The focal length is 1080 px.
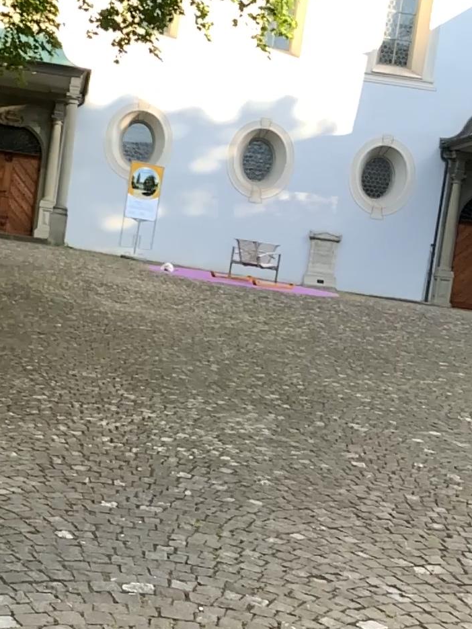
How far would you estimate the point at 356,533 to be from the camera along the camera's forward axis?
473 centimetres

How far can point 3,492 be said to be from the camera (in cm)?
445

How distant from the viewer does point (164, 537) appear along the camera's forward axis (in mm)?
4176

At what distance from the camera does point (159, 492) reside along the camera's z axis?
16.0 ft
